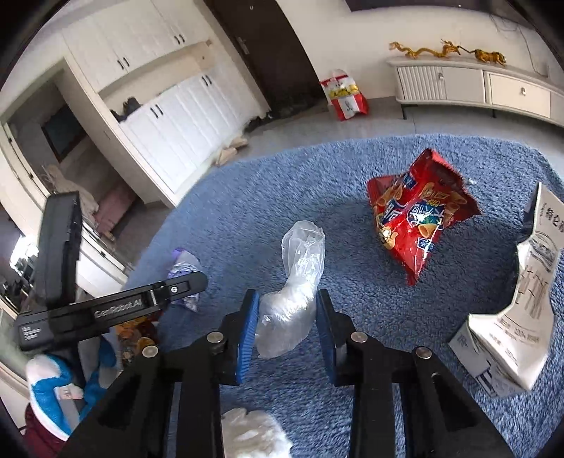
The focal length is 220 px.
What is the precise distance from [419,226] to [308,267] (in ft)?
0.243

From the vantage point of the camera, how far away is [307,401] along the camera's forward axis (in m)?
0.100

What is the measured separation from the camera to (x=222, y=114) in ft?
6.718

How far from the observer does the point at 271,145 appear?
5.498 ft

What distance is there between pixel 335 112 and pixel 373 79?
47.6 centimetres

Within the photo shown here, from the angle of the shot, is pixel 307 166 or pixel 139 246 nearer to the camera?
pixel 307 166

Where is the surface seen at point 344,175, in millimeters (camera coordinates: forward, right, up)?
(205, 58, 65)

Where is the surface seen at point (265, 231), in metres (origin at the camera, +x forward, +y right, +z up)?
(0.206, -0.019, 0.008)

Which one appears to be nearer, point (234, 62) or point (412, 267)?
point (412, 267)

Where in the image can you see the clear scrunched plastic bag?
(296, 292)

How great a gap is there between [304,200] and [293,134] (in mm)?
1662

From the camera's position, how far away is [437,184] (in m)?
0.101

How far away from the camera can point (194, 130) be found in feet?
5.968

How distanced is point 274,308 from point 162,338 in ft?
0.498

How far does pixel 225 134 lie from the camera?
213.6cm

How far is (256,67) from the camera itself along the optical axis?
199.2 centimetres

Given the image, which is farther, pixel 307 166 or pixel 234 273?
pixel 307 166

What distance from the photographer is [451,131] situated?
0.862 m
